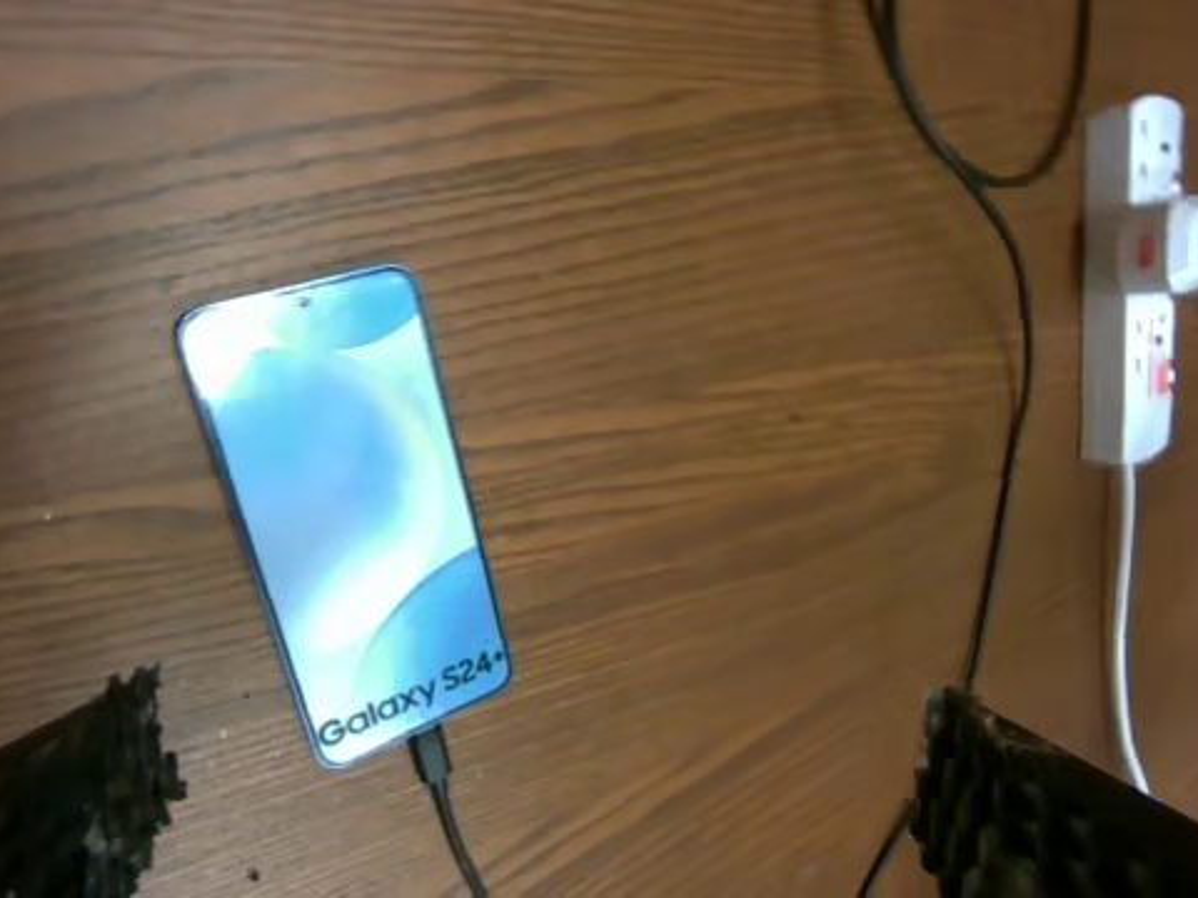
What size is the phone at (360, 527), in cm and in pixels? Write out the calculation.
Physical span ~ 15.6 cm
Edges: (289, 288), (421, 728)
Span in the image = sqrt((421 - 289)**2 + (728 - 288)**2) = 459 px
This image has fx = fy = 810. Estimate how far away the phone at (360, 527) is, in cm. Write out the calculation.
Distance from the camera = focal length * physical span / span in the image = 810 * 15.6 / 459 = 27.5 cm
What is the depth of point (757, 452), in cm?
36.1
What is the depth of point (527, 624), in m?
0.31
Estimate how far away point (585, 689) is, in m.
0.33
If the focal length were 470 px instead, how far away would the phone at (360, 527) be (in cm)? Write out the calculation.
Distance from the camera = focal length * physical span / span in the image = 470 * 15.6 / 459 = 16.0 cm
